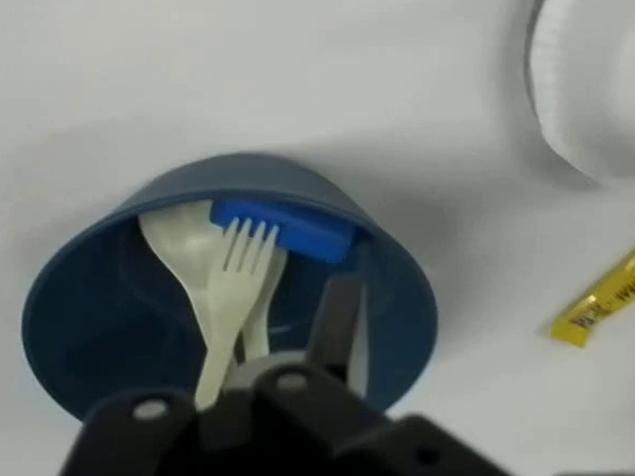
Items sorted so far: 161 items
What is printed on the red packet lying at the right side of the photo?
The packet at the right is yellow, not red, and it has dark lettering on it.
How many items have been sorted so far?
161 items have been sorted so far.
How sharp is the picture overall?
Somewhat soft and blurry
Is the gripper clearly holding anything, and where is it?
It isn't clearly holding anything; its dark fingers are over the lower part of the container with the utensils.
Pick the nearer of the point at (x=101, y=444) and the point at (x=256, y=34).
point at (x=101, y=444)
Find the depth of the point at (x=559, y=401). Report lengths in centimetres. Just the number.
56.0
Give me the range from the camera to the spot at pixel (x=175, y=237). Report lengths in centimetres. Just the number.
37.7
Which one's further back, the point at (x=294, y=43) or the point at (x=2, y=254)?
point at (x=2, y=254)
